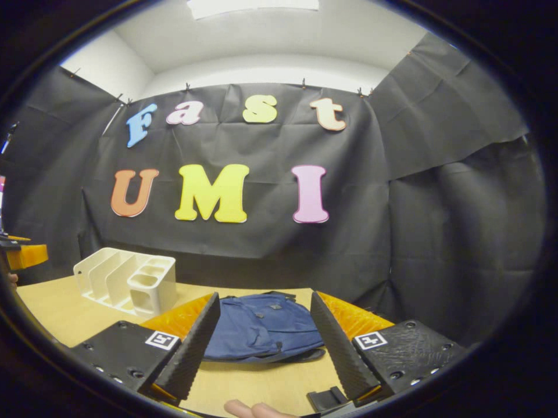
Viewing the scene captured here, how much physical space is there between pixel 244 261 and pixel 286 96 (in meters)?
1.127

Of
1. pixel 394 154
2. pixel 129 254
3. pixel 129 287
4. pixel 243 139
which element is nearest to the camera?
pixel 129 287

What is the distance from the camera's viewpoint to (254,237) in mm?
822

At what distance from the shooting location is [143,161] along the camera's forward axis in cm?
89.6

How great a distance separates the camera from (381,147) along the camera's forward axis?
87.6 centimetres

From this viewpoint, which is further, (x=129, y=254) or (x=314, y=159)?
(x=314, y=159)

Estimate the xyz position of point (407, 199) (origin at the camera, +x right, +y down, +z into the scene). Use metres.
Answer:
(0.571, -0.063, 0.707)

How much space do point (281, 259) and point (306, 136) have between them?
2.343ft

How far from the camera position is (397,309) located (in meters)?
0.638

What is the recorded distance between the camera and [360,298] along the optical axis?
77.1 cm

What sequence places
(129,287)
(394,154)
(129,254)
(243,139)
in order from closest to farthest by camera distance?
(129,287), (129,254), (394,154), (243,139)

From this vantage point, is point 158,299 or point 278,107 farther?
point 278,107

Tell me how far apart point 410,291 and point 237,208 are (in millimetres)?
884

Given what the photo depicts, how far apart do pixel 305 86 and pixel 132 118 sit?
1299mm

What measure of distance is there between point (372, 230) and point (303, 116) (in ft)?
2.556

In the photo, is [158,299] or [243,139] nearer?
[158,299]

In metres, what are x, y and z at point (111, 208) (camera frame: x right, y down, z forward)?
(-0.983, -0.034, 0.806)

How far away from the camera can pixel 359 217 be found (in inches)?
33.41

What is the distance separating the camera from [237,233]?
2.713 feet

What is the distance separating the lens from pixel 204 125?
0.957 meters

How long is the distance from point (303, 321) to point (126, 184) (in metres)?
1.176

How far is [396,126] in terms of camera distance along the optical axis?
749 millimetres

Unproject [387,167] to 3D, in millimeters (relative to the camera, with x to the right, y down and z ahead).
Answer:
(553, -251, 844)
